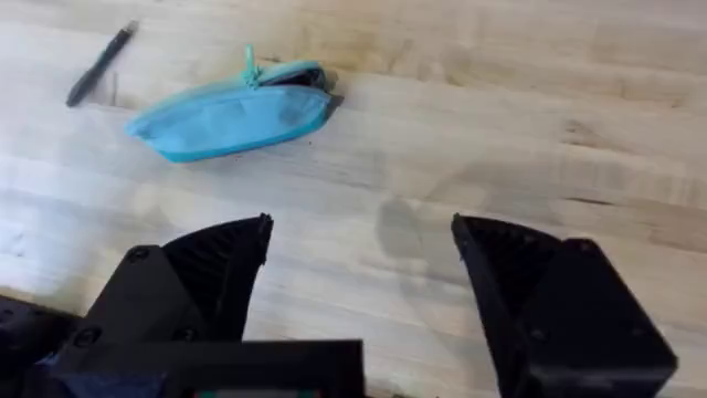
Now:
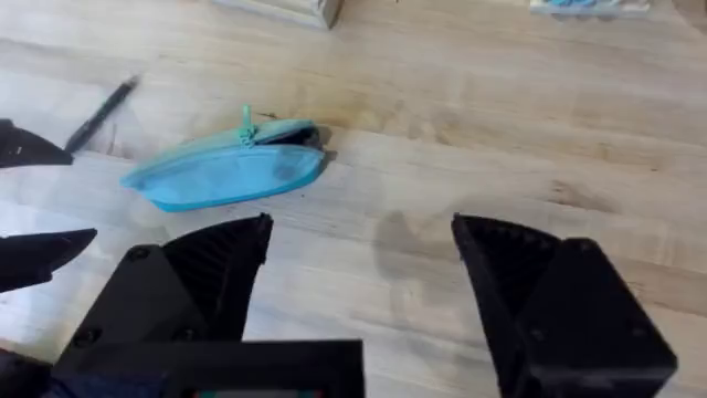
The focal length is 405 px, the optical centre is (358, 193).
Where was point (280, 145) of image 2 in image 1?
[285, 86]
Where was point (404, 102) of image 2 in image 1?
[413, 41]
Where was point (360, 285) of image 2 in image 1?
[370, 231]
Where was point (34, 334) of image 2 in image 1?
[52, 286]
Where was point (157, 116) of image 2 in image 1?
[158, 64]
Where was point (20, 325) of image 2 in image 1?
[37, 277]
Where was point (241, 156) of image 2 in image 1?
[245, 99]
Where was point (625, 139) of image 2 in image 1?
[646, 75]
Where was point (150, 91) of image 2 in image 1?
[150, 38]
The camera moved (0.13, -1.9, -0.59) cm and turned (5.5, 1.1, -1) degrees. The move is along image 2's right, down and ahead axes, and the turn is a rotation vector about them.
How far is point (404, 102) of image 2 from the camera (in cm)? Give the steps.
Match in image 1: (413, 41)
Lens distortion: small
With the camera's turn undone = (413, 41) rotated by (-5.5, -1.1, 1) degrees = (406, 85)
Shift in y = 85 - 102 = -17 px
Pixels from centre = 85 - 193 = -108 px
Depth = (focal length · move down - pixels from centre · move ahead) / shift = (405 · (-1.9) - (-108) · (-0.59)) / (-17) = (-769.5 - 63.72) / (-17) = -833.22 / (-17) = 49.0 cm
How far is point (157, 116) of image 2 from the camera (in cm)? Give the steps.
Match in image 1: (158, 64)
Lens distortion: small
With the camera's turn undone = (158, 64) rotated by (-5.5, -1.1, 1) degrees = (155, 101)
Shift in y = 101 - 116 = -15 px
Pixels from centre = 101 - 193 = -92 px
Depth = (focal length · move down - pixels from centre · move ahead) / shift = (405 · (-1.9) - (-92) · (-0.59)) / (-15) = (-769.5 - 54.28) / (-15) = -823.78 / (-15) = 54.9 cm
